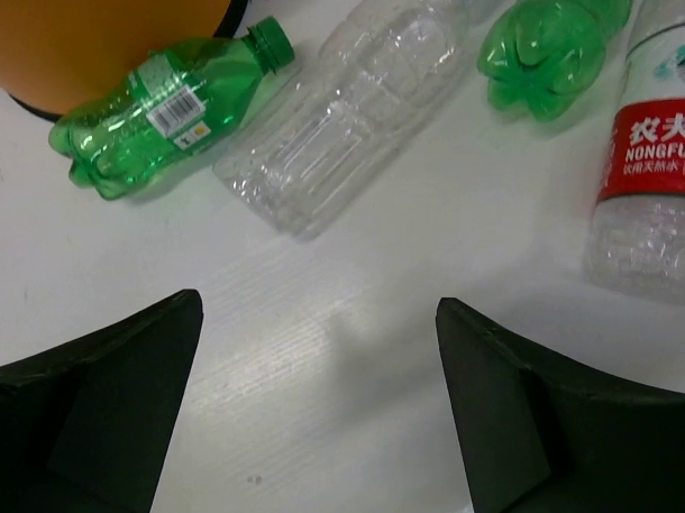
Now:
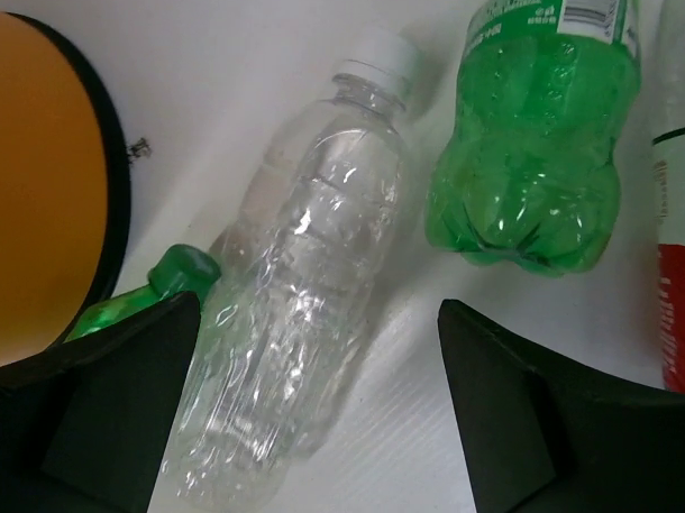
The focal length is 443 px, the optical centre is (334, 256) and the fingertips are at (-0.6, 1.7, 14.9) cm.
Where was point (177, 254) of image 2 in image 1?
[272, 23]
